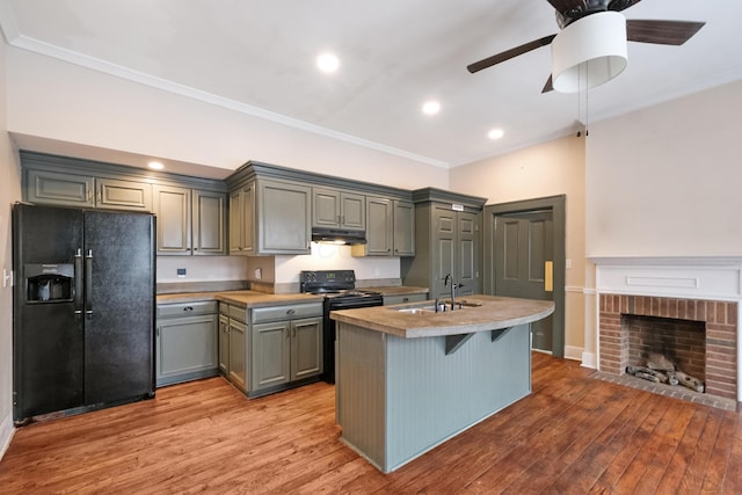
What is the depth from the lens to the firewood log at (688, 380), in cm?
339.3
